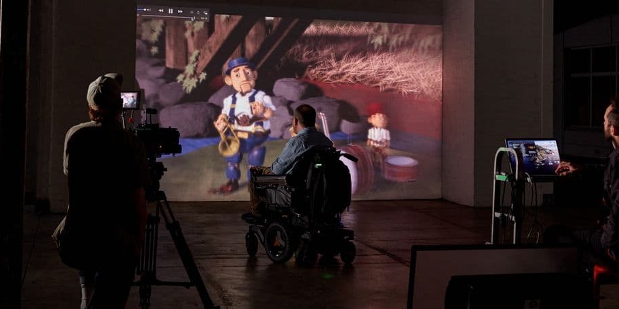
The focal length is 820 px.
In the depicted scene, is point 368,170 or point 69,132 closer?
point 69,132

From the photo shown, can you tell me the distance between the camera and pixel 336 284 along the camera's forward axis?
19.4 feet

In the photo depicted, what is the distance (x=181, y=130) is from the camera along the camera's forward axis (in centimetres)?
1102

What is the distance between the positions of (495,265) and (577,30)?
2071cm

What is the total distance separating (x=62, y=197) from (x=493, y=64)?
588 cm

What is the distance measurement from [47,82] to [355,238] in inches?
176

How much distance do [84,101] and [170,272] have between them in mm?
4379

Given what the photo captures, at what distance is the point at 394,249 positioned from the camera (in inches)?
295

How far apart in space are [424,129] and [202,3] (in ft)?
11.9

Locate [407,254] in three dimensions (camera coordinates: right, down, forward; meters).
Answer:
(0.87, 0.89, 7.26)

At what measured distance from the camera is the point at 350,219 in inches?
380

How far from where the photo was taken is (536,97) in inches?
446

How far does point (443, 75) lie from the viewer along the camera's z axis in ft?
39.0

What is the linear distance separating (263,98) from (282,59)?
61 cm

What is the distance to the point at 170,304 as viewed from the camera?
524 centimetres

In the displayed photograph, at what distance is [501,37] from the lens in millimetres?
11134

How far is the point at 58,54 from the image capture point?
9983mm

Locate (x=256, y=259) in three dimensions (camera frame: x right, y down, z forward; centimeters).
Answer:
(-44, 89, 691)

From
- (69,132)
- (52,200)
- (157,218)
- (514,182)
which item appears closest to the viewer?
(69,132)

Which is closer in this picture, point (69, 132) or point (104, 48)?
point (69, 132)

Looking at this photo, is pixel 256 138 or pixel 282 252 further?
pixel 256 138

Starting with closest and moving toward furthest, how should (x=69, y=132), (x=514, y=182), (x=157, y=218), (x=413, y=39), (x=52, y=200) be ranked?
(x=69, y=132) < (x=157, y=218) < (x=514, y=182) < (x=52, y=200) < (x=413, y=39)

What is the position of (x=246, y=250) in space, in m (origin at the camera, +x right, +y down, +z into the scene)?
(-0.57, 0.87, 7.40)
